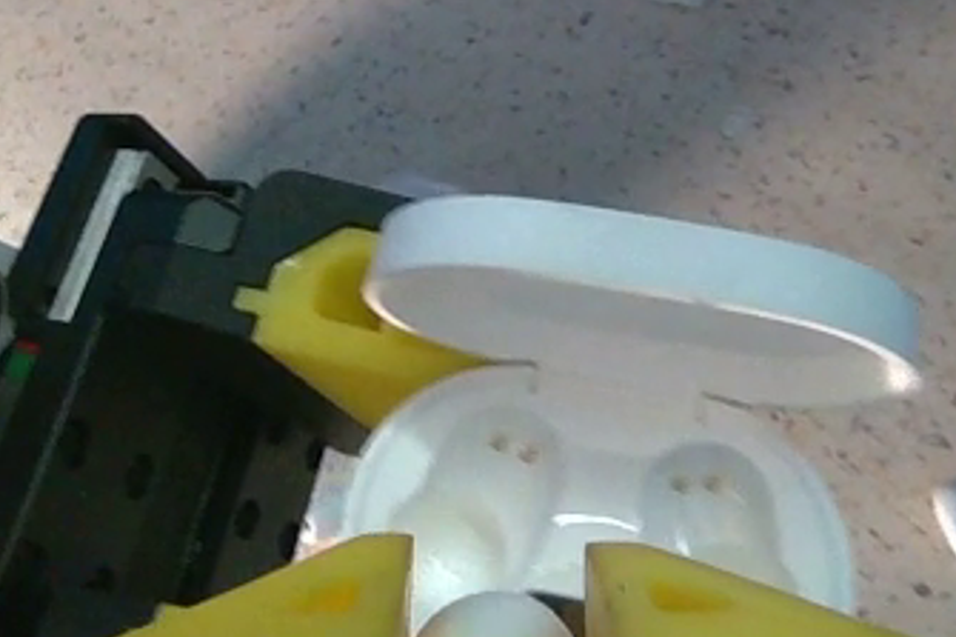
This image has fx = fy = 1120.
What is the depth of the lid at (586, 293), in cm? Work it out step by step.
Real span ≈ 5.5 cm
Edges: (376, 259), (913, 348)
Span in pixels = sqrt((913 - 376)^2 + (348 - 259)^2) = 544 px
Distance = focal length * real span / span in pixels = 1120 * 5.5 / 544 = 11.3 cm
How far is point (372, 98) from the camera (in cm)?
39.4
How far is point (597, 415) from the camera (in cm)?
13.4
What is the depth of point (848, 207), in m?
0.316
